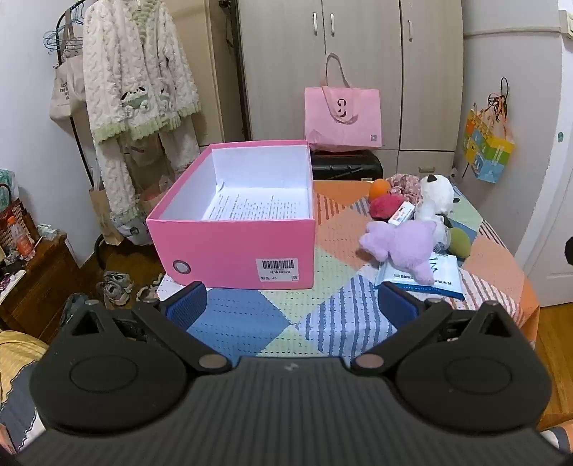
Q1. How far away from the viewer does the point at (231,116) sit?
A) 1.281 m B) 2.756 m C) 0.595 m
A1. A

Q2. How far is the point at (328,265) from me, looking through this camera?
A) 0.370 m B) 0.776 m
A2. A

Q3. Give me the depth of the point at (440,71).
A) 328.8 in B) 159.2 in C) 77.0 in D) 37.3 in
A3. D

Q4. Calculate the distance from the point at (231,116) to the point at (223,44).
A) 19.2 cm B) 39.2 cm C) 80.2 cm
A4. B

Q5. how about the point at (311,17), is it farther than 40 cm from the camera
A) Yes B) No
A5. A

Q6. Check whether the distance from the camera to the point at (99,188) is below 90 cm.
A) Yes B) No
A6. B

